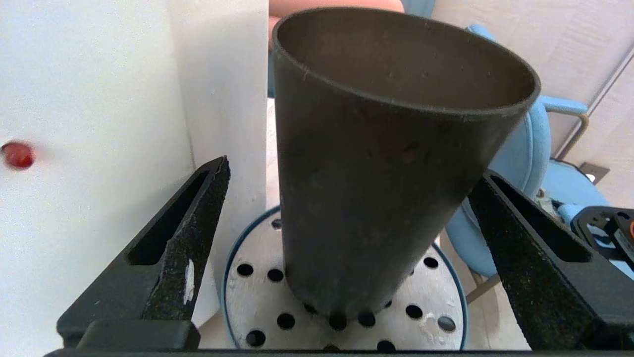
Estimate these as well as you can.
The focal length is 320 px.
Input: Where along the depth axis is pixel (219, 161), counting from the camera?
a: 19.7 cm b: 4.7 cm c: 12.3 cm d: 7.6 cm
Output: c
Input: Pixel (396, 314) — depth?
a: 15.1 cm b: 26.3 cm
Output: a
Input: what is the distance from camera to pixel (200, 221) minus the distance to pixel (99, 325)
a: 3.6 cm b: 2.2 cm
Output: a
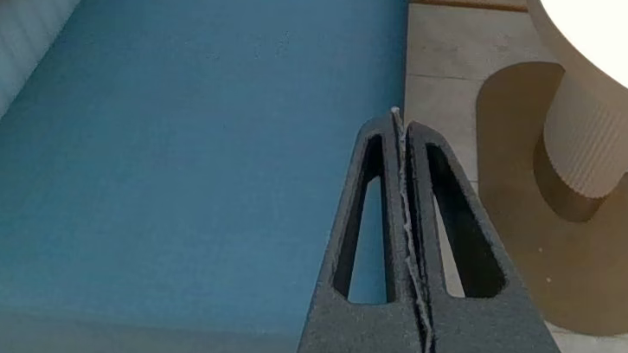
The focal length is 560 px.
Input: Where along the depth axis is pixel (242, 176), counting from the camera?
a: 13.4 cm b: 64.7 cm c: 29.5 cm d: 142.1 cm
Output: b
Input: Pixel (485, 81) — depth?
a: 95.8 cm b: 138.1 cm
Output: b
